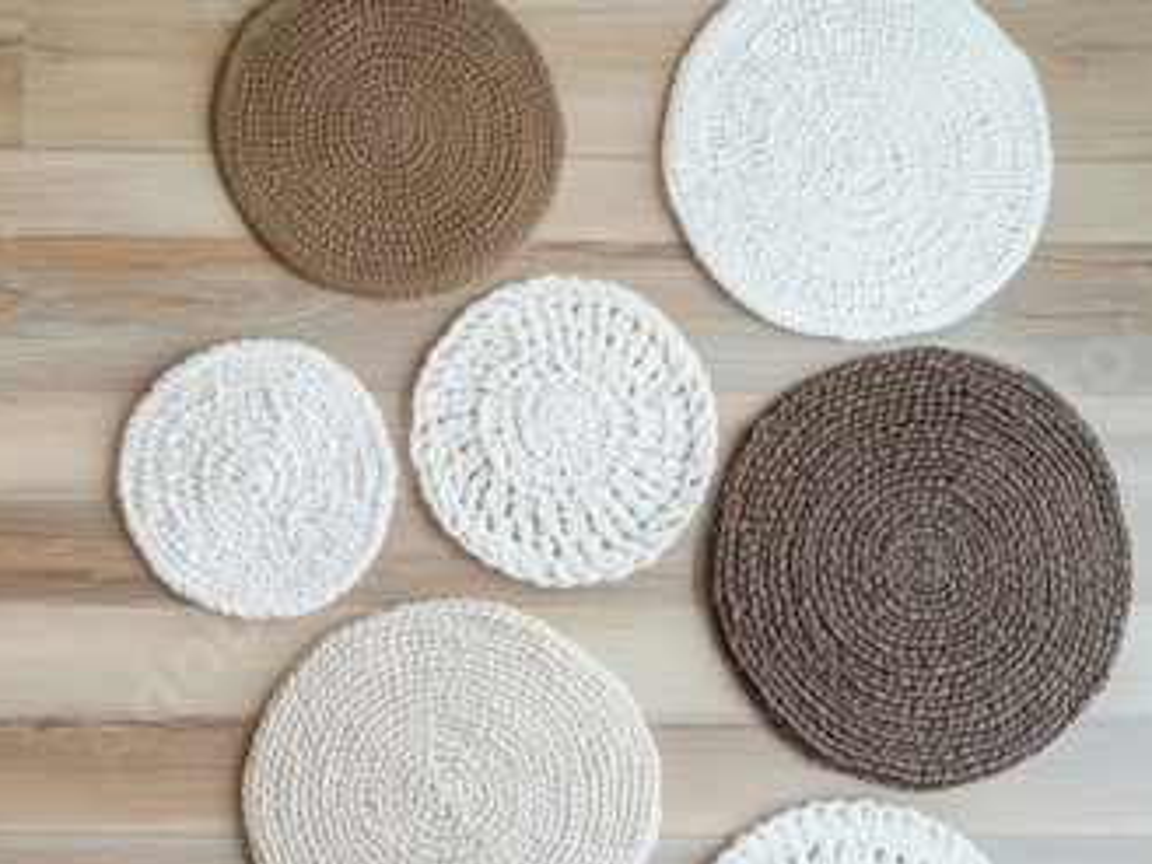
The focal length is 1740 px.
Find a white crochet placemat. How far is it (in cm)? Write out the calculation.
Location: (565, 432)
Edge pixels: (523, 285), (604, 578)
Size in the image = √((604 - 523)² + (578 - 285)²) = 304 px
Actual size ≈ 23.1 cm
Depth = focal length × actual size / size in the image = 1740 × 23.1 / 304 = 132.2 cm
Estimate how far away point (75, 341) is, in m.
1.340
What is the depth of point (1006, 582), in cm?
130.3
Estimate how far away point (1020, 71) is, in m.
1.367
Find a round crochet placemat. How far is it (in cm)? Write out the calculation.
Location: (922, 568)
Edge pixels: (908, 351), (936, 788)
Size in the image = √((936 - 908)² + (788 - 351)²) = 438 px
Actual size ≈ 32.9 cm
Depth = focal length × actual size / size in the image = 1740 × 32.9 / 438 = 130.7 cm
